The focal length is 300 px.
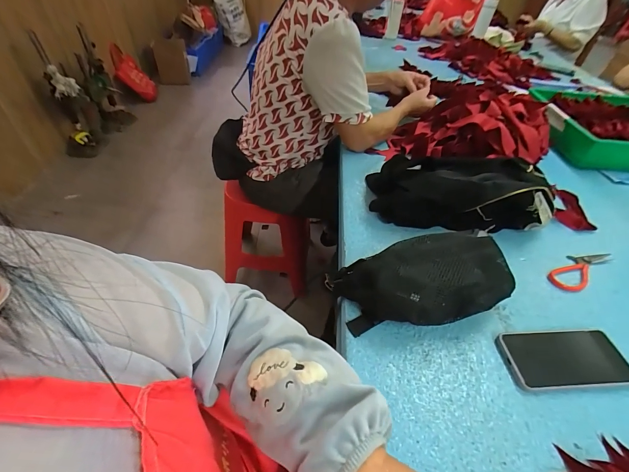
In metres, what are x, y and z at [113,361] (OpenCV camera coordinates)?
(-0.143, 0.089, 0.215)

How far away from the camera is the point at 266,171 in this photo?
0.82m

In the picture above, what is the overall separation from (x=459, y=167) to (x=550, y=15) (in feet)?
5.93

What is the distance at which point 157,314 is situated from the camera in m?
0.25

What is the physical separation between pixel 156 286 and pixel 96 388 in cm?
8.8

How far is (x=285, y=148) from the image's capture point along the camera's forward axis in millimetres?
801

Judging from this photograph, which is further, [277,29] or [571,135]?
[571,135]

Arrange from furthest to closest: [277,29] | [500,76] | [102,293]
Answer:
1. [500,76]
2. [277,29]
3. [102,293]

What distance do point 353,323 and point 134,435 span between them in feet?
0.97

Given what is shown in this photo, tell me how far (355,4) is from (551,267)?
0.63 m

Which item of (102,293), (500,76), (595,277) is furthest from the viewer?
(500,76)

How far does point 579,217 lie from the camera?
0.62m

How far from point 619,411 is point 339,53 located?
2.210ft

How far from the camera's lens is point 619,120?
2.858 ft

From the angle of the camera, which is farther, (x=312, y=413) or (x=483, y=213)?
(x=483, y=213)

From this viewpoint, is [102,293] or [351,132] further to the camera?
[351,132]

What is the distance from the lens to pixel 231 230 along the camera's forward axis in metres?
1.05

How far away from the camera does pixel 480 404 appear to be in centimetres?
37.5

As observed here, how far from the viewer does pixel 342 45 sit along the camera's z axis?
555mm

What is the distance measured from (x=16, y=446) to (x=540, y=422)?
486mm

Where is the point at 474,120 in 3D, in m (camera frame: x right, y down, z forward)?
(0.370, -0.268, 0.699)

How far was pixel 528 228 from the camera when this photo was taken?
575 mm

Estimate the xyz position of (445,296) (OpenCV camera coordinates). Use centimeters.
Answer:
(17.2, 7.9, 39.7)
